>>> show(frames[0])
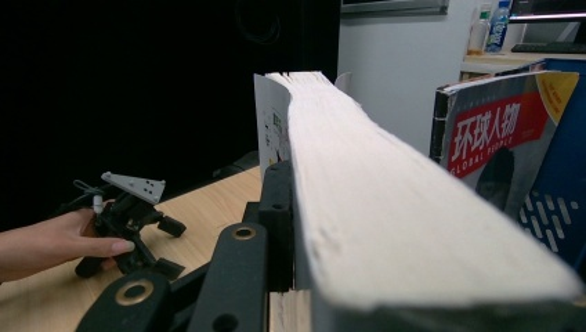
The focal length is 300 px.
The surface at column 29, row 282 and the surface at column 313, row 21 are 150 centimetres apart.
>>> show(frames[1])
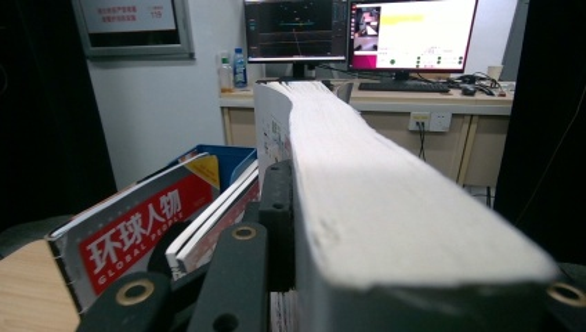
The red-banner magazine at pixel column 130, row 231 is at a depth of 28 centimetres.
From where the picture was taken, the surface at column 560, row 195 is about 105 centimetres away.
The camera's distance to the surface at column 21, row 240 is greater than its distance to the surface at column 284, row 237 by 149 centimetres.
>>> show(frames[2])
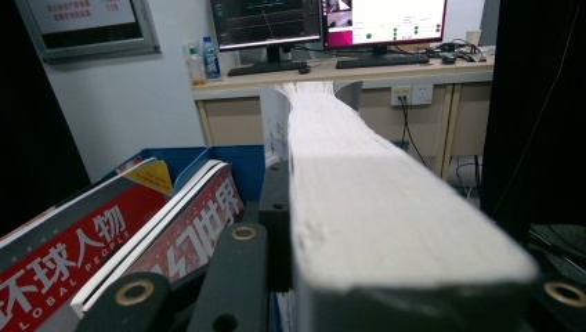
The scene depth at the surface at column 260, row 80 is 142 centimetres.
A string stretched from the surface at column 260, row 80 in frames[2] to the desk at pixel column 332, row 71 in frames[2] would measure 35 centimetres.
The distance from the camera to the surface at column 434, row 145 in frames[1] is 139 centimetres.
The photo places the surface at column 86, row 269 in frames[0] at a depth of 42 centimetres.
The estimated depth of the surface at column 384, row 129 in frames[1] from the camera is 141 centimetres.
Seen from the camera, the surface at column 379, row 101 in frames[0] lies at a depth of 169 centimetres.
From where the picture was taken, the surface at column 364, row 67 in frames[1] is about 167 centimetres away.
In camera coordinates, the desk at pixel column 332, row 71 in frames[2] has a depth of 145 centimetres.
